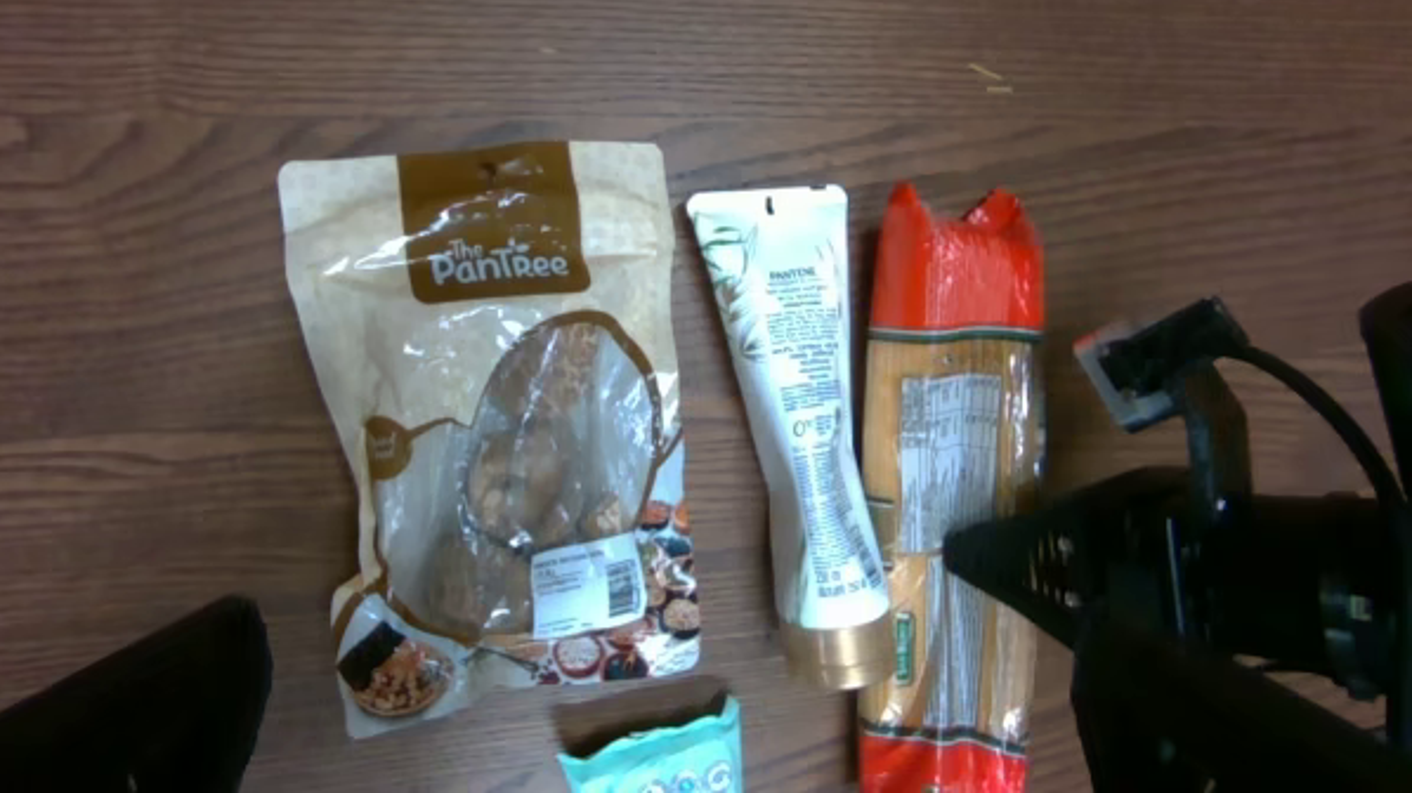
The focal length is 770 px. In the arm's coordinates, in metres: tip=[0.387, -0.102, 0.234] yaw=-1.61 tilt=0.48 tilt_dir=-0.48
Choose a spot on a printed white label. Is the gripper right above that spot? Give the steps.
Printed white label: pixel (586, 577)
Going straight down, the gripper lands at: (540, 441)
Error right in the picture: about 0.019 m
Error up in the picture: about -0.056 m
Picture right, in the arm's axes = (cos(yaw), sin(yaw)) = (cos(-1.61), sin(-1.61)) = (-0.039, -0.999)
Picture up, in the arm's axes = (-sin(yaw), cos(yaw)) = (0.999, -0.039)
Move = error right * picture right + error up * picture up = 0.019 * (-0.039, -0.999) + (-0.056) * (0.999, -0.039) = (-0.057, -0.017) m
Goal = tip + move = (0.387, -0.102) + (-0.057, -0.017) = (0.330, -0.119) m
Distance to move = sqrt((-0.057)^2 + (-0.017)^2) = 0.059 m
Lined up (within 0.02 m)? 0.059 >= 0.02, so no
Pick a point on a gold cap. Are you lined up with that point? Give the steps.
Gold cap: pixel (841, 659)
Going straight down, the gripper lands at: (540, 441)
Error right in the picture: about 0.120 m
Error up in the picture: about -0.087 m
Picture right, in the arm's axes = (cos(yaw), sin(yaw)) = (cos(-1.61), sin(-1.61)) = (-0.039, -0.999)
Picture up, in the arm's axes = (-sin(yaw), cos(yaw)) = (0.999, -0.039)
Move = error right * picture right + error up * picture up = 0.120 * (-0.039, -0.999) + (-0.087) * (0.999, -0.039) = (-0.092, -0.116) m
Goal = tip + move = (0.387, -0.102) + (-0.092, -0.116) = (0.295, -0.218) m
Distance to move = sqrt((-0.092)^2 + (-0.116)^2) = 0.148 m
Lined up (within 0.02 m)? 0.148 >= 0.02, so no
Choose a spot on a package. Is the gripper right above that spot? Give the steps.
Package: pixel (480, 260)
Going straight down, the gripper lands at: (540, 441)
Error right in the picture: about -0.024 m
Error up in the picture: about 0.071 m
Picture right, in the arm's axes = (cos(yaw), sin(yaw)) = (cos(-1.61), sin(-1.61)) = (-0.039, -0.999)
Picture up, in the arm's axes = (-sin(yaw), cos(yaw)) = (0.999, -0.039)
Move = error right * picture right + error up * picture up = -0.024 * (-0.039, -0.999) + 0.071 * (0.999, -0.039) = (0.072, 0.021) m
Goal = tip + move = (0.387, -0.102) + (0.072, 0.021) = (0.459, -0.081) m
Distance to move = sqrt(0.072^2 + 0.021^2) = 0.075 m
Lined up (within 0.02 m)? 0.075 >= 0.02, so no
